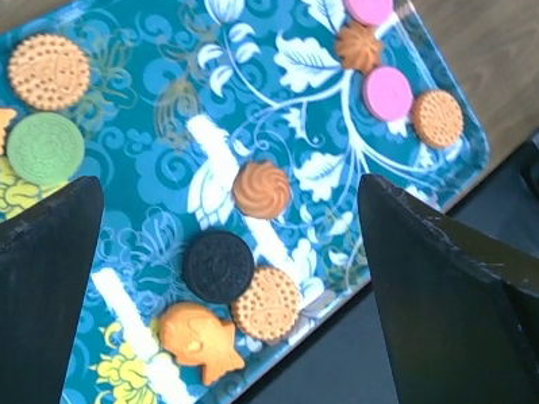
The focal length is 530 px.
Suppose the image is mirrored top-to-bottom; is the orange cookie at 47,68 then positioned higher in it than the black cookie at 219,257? no
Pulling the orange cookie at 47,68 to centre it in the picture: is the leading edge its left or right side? right
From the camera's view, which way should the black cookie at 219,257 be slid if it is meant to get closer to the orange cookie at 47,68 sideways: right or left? left
